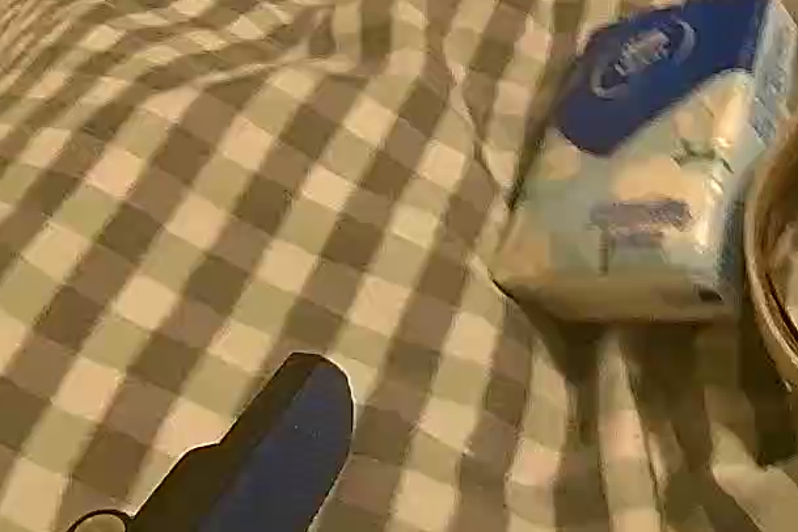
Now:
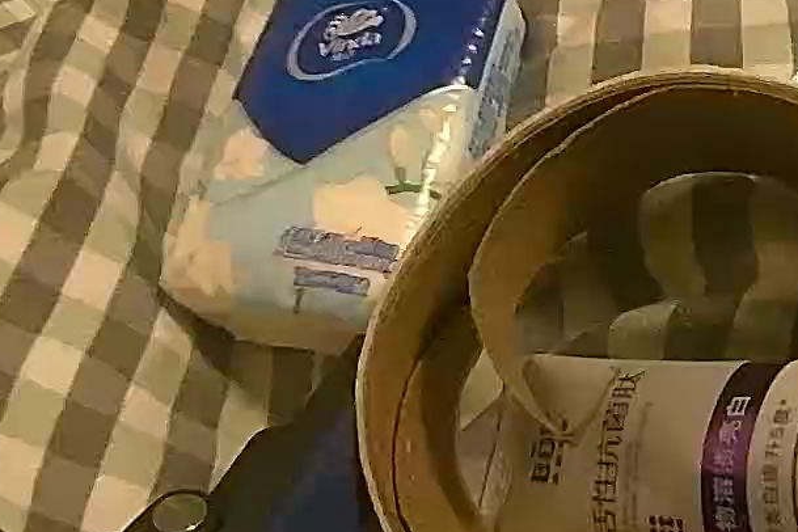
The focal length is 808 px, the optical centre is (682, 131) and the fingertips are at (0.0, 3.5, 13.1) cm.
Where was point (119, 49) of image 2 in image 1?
out of view
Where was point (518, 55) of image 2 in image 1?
[792, 43]
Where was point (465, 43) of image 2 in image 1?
[743, 42]
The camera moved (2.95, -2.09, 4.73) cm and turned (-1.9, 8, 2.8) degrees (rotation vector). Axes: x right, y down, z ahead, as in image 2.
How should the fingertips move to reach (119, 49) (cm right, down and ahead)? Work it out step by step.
Match in image 1: out of view, so can't triangulate
Estimated depth ≈ 14.7 cm
Right of the camera ≈ -12.5 cm
Down from the camera ≈ -1.8 cm
From the fingertips = (right, down, depth) - fingertips = (-12.5, -1.8, 14.7) - (0.0, 3.5, 13.1) = (-12.5, -5.3, 1.6) cm
Would the fingertips close on that exact spot? no
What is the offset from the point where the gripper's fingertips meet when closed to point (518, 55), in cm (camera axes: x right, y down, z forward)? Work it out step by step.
Match in image 1: (792, 43)
Lens distortion: small
Without the rotation = (792, 43) rotated by (1.9, -8, -2.8) degrees = (674, 14)
Parallax in x = 674 - 518 = 156 px
Pixels from centre = 674 - 682 = -8 px
Depth = (focal length * move right - pixels from centre * move ahead) / parallax = (808 * 2.95 - (-8) * 4.73) / 156 = (2383.6 - (-37.84)) / 156 = 2421.44 / 156 = 15.5 cm
Right of the camera = (x - centre x) * depth / focal length = (518 - 682) * 15.5 / 808 = -3.1 cm
Down from the camera = (y - centre y) * depth / focal length = (55 - 131) * 15.5 / 808 = -1.5 cm
From the fingertips = (right, down, depth) - fingertips = (-3.1, -1.5, 15.5) - (0.0, 3.5, 13.1) = (-3.1, -5.0, 2.4) cm
Would the fingertips close on that exact spot? no
